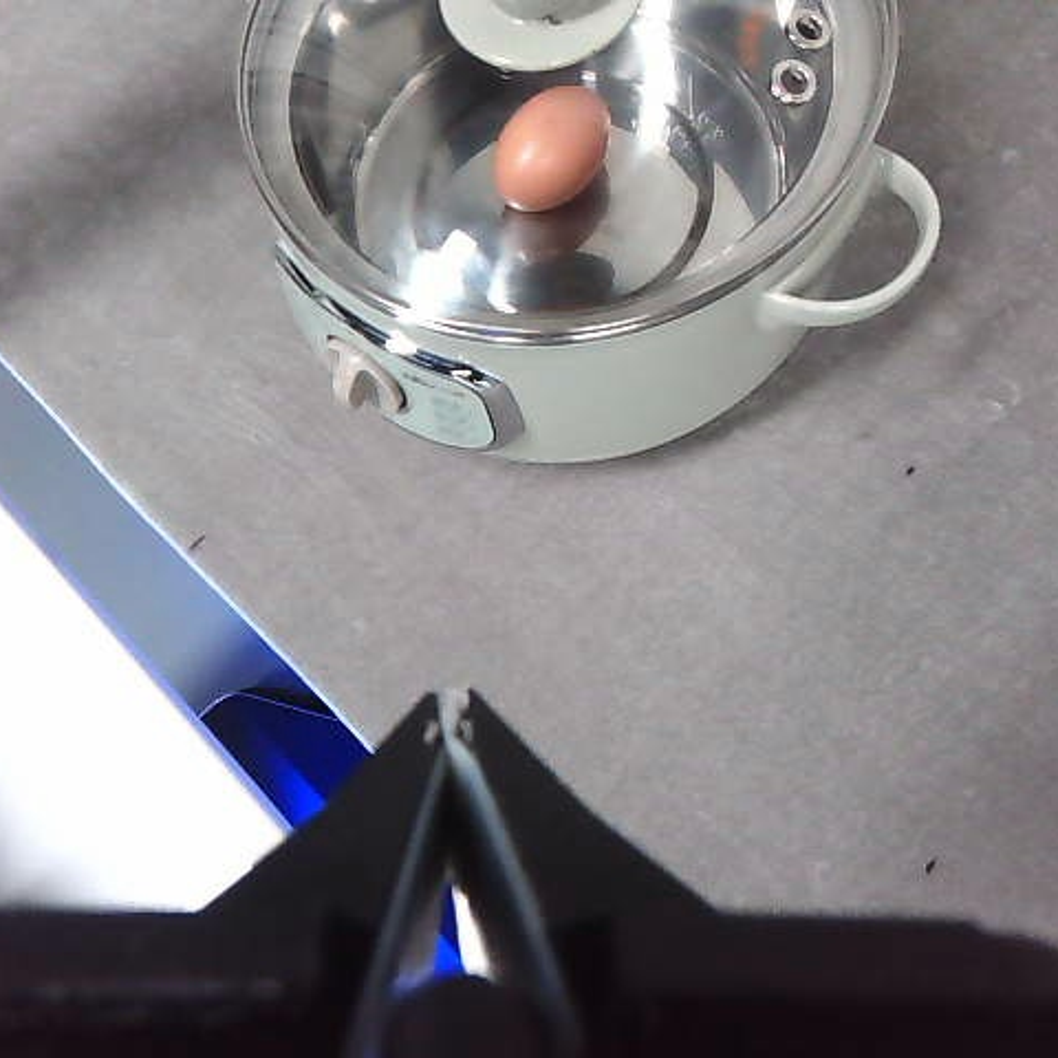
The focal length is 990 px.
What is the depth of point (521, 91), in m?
0.475
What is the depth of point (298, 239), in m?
0.366
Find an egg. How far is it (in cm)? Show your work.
Location: (549, 155)
Opposite edges: (497, 148), (607, 148)
Size in pixels = 607 - 497 = 110 px
Actual size ≈ 4.7 cm
Depth = focal length * actual size / size in pixels = 990 * 4.7 / 110 = 42.3 cm
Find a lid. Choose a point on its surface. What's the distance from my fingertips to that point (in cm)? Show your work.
Where the fingertips would meet: at (450, 717), depth ≈ 13.4 cm
Lid: at (746, 104), depth ≈ 40.9 cm
Ahead = object depth - fingertip depth = 40.9 - 13.4 = 27.5 cm
Right of the fingertips ≈ 12.1 cm
Down from the fingertips ≈ -19.9 cm
Distance = sqrt(ahead^2 + right^2 + down^2) = sqrt(27.5^2 + 12.1^2 + (-19.9)^2) = 36.0 cm
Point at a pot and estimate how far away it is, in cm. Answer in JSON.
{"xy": [589, 329], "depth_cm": 33.4}
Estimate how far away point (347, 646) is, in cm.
45.5
